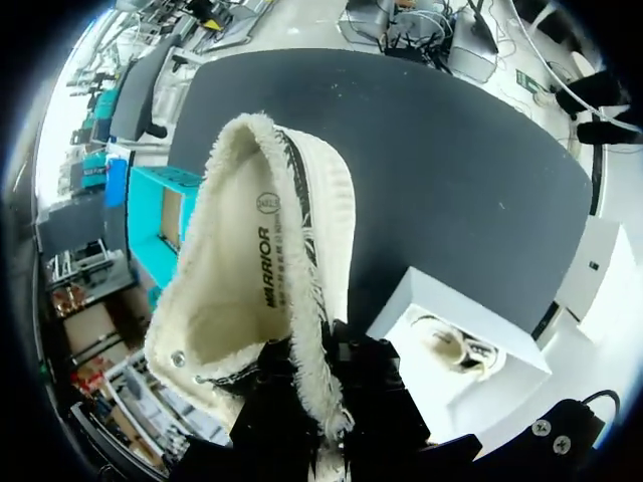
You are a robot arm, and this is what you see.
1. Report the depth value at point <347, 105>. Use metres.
0.334m
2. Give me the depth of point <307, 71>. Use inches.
13.3in
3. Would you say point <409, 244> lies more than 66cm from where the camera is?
no
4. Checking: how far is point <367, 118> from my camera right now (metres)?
0.329m
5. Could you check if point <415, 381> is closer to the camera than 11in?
no
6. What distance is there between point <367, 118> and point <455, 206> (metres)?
0.220m
